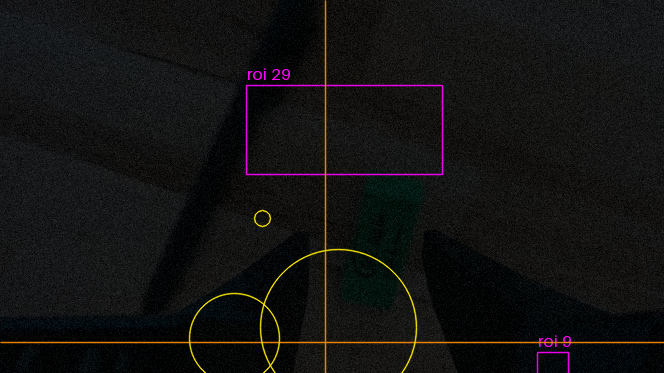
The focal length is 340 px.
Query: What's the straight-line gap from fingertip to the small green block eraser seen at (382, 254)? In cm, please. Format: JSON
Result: {"result_cm": 1.1}
